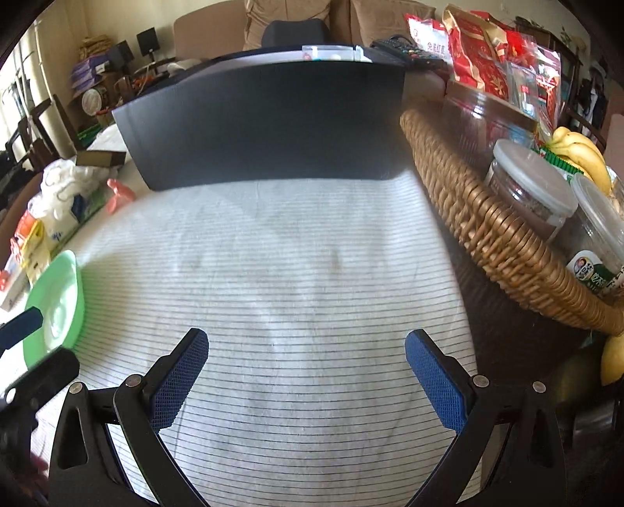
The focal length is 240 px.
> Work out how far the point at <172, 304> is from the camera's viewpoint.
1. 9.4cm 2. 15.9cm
2.
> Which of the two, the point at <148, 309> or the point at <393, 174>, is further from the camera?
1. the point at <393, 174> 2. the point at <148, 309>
1.
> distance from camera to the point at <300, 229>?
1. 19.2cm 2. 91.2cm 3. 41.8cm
1.
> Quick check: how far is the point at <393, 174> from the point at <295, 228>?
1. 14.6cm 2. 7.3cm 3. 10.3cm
3.
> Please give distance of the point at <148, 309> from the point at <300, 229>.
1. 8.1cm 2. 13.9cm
2.
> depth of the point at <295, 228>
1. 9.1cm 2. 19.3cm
2.
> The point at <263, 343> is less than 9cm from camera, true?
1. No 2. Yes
1.
